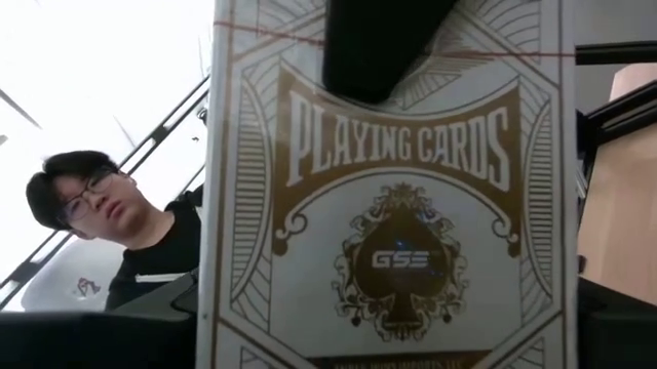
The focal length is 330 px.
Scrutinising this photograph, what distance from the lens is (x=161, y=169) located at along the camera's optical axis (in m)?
2.843

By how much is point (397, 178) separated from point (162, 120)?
3418 millimetres

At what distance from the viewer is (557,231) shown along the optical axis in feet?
0.193

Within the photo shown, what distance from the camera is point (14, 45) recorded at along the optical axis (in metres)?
2.052

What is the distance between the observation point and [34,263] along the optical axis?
7.256ft

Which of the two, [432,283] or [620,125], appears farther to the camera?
[620,125]

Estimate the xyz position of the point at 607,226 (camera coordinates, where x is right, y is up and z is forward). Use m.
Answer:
(0.382, -0.054, 0.452)

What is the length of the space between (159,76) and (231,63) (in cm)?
331.9

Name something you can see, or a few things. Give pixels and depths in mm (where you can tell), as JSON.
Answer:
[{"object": "box", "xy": [390, 195], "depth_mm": 58}, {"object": "person", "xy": [123, 232]}]

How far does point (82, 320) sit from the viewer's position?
1.39 inches

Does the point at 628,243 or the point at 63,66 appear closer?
the point at 628,243

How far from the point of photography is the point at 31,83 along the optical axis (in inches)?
86.49

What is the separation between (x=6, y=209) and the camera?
2.237 meters

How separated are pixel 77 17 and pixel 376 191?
3018 mm

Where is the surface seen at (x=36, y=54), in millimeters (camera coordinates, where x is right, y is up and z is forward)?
(-1930, 870, 2155)

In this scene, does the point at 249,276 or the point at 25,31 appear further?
the point at 25,31

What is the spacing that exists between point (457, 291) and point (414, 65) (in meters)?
0.040

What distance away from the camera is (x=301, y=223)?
0.186ft
